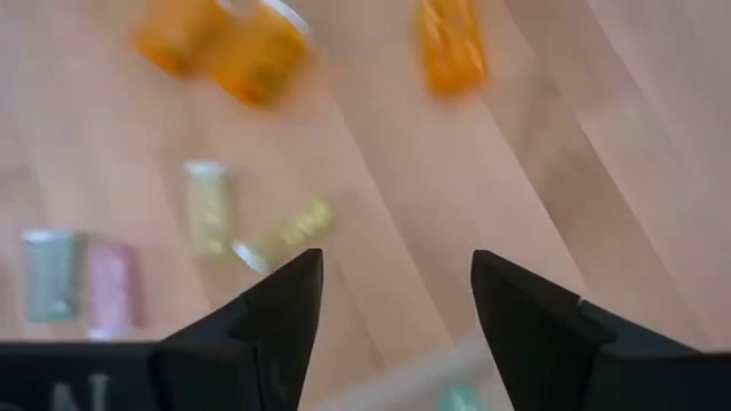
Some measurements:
Q1. How much more depth does the surface at (x=131, y=65) have than the surface at (x=258, y=330) (centimeters)? Just the number.
A1. 22.8

Q2. depth from camera for the surface at (x=138, y=263)
Give it in centimeters. Just the number.
A2. 26.9

Q3. At what distance from the camera does the surface at (x=313, y=195) appear (centimeters)? Just the number.
A3. 26.4

Q4. Is the surface at (x=498, y=110) more than 11 centimeters from where the picture was taken? Yes or no?
A4. Yes

Q5. If I'm looking through this camera, how far away is the surface at (x=145, y=304) (centimeters)? Just the number.
A5. 26.5

Q6. Distance of the surface at (x=284, y=214) from the lens (centimeters)? Just the number.
A6. 26.4

